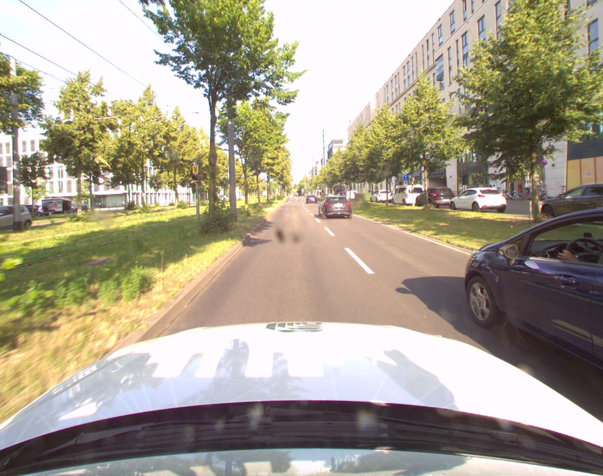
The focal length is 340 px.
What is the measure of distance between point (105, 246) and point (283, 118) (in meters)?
7.59

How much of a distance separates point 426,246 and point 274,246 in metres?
4.43

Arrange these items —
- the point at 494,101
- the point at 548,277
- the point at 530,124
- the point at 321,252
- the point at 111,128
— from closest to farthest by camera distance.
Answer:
the point at 548,277 → the point at 321,252 → the point at 494,101 → the point at 530,124 → the point at 111,128

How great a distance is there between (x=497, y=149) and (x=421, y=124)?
9099 mm

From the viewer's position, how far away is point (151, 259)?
7.76 m

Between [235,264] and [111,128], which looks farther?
[111,128]

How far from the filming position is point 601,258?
297 centimetres

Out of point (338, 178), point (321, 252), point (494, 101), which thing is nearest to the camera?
point (321, 252)

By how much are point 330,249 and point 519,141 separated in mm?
9258

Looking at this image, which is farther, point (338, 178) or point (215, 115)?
point (338, 178)

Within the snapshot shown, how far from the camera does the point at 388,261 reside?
8.12 meters

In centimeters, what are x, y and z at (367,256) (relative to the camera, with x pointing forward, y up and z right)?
(859, -43, 158)

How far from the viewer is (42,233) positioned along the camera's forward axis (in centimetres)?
1637

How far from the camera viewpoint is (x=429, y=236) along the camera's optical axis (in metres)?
11.9

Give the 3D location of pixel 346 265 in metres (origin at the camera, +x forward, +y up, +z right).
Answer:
(7.64, -0.57, 0.96)

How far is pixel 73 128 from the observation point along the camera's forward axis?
2026 cm

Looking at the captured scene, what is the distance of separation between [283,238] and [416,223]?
23.4ft

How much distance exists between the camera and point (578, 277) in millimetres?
2732

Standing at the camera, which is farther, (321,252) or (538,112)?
(538,112)

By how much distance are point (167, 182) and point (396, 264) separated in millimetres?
72099

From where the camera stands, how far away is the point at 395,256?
863cm

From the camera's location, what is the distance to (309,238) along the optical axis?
1243cm

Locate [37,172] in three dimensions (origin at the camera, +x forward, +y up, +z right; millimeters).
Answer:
(30487, 5993, -24740)
